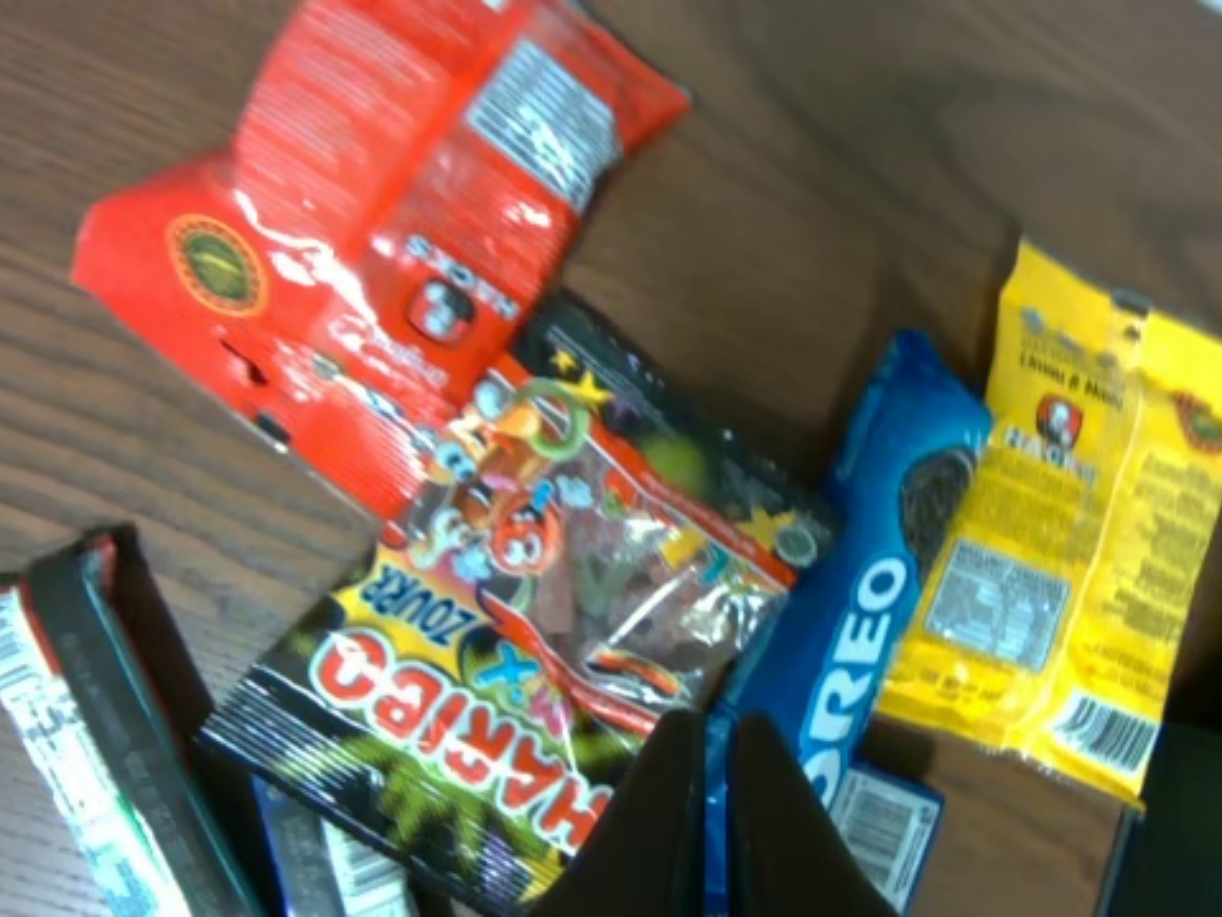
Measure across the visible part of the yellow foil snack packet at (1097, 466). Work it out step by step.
Real span ≈ 16.5 cm
Endpoints: (998, 750), (1152, 310)
Span in the image = √((1152 - 998)² + (750 - 310)²) = 466 px
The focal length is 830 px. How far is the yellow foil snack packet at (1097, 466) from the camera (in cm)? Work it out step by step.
Distance = focal length · real span / span in the image = 830 · 16.5 / 466 = 29.4 cm
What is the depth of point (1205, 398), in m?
0.299
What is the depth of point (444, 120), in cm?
22.7
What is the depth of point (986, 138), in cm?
31.1
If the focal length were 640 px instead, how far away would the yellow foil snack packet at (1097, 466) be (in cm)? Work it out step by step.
Distance = focal length · real span / span in the image = 640 · 16.5 / 466 = 22.7 cm
